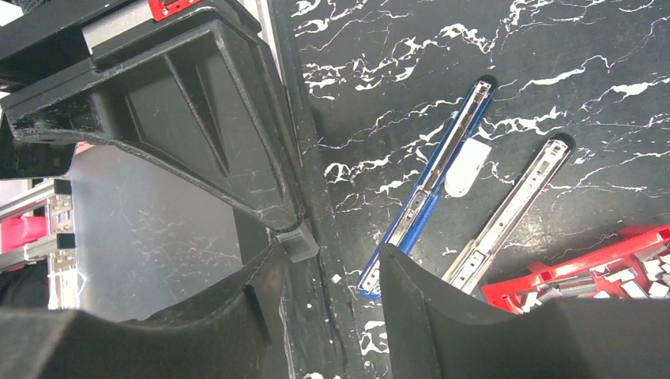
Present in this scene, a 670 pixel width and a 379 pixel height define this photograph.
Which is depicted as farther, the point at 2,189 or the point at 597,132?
the point at 2,189

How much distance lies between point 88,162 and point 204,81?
686mm

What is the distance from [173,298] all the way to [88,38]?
1.670 ft

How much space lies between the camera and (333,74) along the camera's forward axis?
0.473 metres

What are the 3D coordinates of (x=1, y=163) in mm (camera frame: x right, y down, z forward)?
(-161, -14, 164)

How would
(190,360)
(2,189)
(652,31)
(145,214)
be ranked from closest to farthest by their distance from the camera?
(190,360) → (652,31) → (145,214) → (2,189)

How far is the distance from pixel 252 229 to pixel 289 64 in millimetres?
248

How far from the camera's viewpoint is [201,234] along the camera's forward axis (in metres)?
0.535

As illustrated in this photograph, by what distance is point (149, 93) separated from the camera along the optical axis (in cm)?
13.7

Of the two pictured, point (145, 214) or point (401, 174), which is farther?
point (145, 214)

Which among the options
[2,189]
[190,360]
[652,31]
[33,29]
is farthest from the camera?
[2,189]

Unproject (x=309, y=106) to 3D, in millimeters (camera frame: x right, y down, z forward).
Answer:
(-37, -122, 482)

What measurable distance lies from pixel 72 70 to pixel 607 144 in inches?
17.06

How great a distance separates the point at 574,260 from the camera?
11.10 inches

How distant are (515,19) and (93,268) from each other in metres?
0.777

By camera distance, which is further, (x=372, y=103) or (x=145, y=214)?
(x=145, y=214)

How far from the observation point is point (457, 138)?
38.4cm

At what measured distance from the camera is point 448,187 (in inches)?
14.50

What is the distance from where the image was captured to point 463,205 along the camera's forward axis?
392 mm

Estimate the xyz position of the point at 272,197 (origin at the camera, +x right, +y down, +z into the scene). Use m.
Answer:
(-0.025, 0.002, 0.138)

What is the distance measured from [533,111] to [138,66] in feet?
1.257

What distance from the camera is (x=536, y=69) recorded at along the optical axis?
1.230ft

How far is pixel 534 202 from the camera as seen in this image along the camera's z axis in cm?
36.4
